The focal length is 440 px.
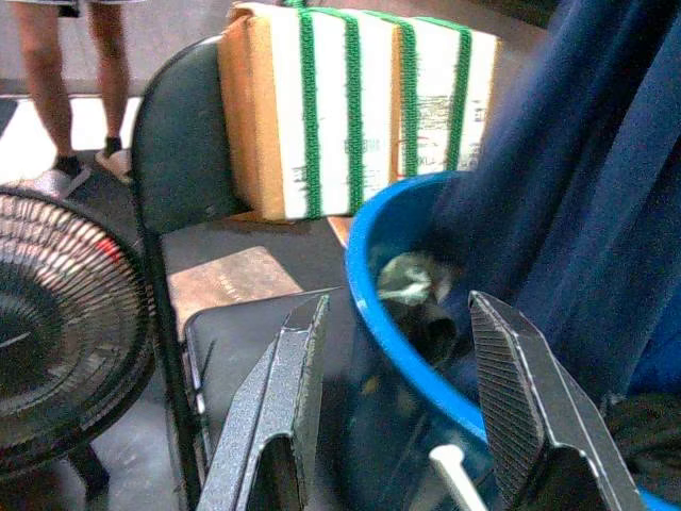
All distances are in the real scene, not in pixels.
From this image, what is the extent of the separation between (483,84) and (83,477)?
88.2cm

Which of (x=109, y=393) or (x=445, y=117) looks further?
(x=109, y=393)

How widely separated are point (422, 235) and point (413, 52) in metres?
0.165

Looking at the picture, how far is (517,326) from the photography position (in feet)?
0.289

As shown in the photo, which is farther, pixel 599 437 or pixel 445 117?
pixel 445 117

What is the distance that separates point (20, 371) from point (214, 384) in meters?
0.213

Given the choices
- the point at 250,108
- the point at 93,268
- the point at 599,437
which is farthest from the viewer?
the point at 93,268

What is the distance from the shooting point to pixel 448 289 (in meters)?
0.388

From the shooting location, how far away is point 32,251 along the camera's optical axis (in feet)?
1.494

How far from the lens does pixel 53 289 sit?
478 mm

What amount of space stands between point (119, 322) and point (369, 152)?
0.377 meters

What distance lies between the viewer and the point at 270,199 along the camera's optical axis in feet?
1.213

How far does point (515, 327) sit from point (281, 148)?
0.993 feet

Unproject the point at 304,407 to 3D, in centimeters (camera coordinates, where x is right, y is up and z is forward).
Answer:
(-0.8, -2.6, 7.3)

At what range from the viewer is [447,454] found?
0.717 ft

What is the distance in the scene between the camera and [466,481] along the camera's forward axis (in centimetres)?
21.5

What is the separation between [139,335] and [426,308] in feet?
1.248

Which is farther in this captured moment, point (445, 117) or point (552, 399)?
point (445, 117)

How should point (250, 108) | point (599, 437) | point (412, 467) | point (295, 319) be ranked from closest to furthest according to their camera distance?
point (599, 437)
point (295, 319)
point (412, 467)
point (250, 108)

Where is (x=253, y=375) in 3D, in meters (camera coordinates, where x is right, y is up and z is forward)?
(-0.017, -0.022, 0.078)

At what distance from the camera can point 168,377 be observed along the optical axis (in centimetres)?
47.9

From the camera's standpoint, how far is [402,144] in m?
0.403

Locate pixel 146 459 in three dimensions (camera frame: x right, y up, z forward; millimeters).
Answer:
(-388, -390, 807)
